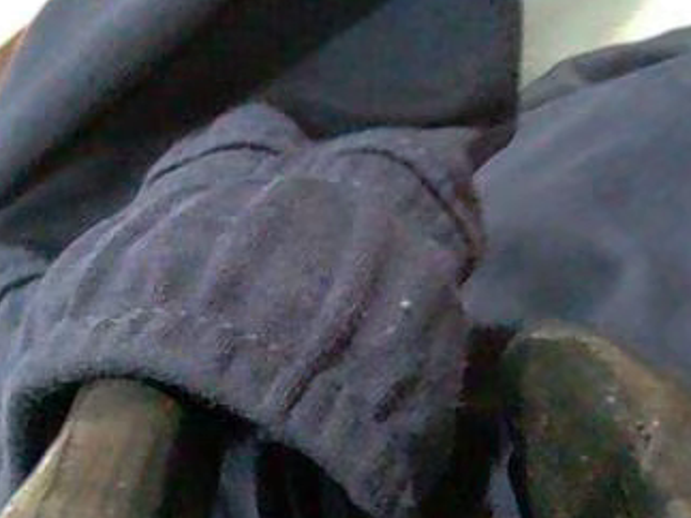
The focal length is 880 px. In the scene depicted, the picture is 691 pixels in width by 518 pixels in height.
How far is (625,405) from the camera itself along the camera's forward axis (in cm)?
7.5

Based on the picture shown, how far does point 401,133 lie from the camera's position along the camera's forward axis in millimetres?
135

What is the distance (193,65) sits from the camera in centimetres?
13.9

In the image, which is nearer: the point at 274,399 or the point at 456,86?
the point at 274,399

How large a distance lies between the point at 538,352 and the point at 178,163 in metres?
0.063

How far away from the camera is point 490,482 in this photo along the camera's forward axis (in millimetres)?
108

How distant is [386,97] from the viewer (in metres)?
0.142

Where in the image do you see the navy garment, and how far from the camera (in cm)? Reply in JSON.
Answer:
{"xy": [277, 253], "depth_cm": 8.6}

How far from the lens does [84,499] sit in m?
0.064

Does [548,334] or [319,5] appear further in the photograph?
[319,5]

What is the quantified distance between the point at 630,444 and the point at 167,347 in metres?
0.040

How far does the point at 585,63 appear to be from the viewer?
0.893 ft

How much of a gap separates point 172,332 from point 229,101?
0.072 metres

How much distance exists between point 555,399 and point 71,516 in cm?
4.5

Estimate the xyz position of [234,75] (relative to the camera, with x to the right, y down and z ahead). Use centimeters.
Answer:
(-1.7, -2.9, 14.0)

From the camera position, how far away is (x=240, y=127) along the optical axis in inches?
5.20

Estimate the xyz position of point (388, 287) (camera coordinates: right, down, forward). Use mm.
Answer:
(4, 3, 89)

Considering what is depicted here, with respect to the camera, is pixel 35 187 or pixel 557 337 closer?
pixel 557 337
